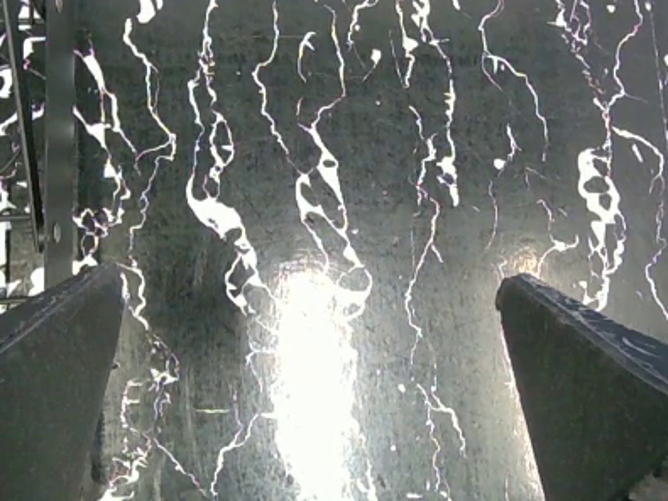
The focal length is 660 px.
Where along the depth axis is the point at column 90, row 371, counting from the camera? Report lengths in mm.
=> 124
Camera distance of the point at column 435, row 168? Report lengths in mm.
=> 356
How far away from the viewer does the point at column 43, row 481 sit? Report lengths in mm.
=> 105
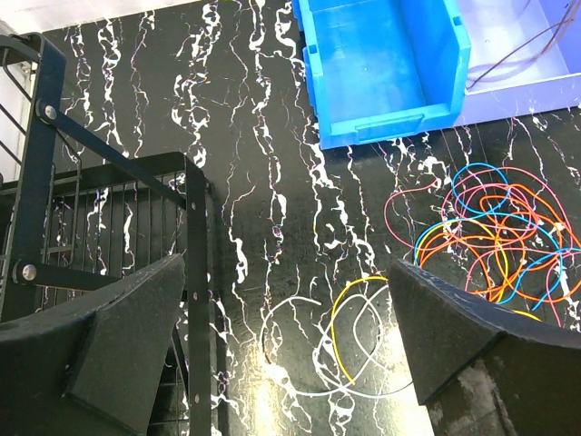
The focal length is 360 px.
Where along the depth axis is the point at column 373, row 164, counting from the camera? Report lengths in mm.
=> 426
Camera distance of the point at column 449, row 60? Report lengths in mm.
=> 353
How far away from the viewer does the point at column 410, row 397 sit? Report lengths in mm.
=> 356
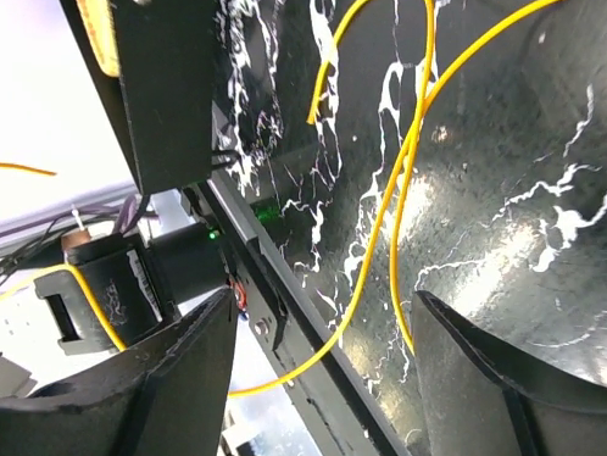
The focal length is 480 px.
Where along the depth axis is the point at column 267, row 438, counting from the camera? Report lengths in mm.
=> 629
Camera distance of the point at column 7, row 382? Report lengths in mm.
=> 845
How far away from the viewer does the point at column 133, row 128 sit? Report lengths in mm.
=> 276
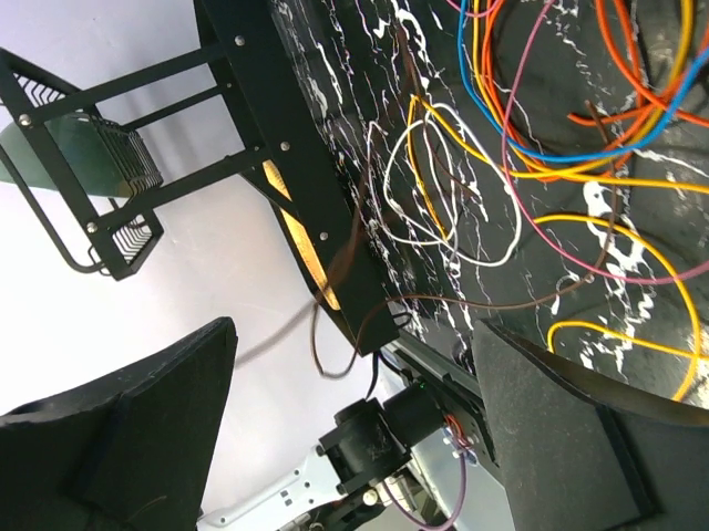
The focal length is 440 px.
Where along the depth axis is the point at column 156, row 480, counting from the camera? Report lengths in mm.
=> 90
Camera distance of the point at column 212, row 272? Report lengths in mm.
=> 716
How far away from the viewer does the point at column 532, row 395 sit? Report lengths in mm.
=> 100
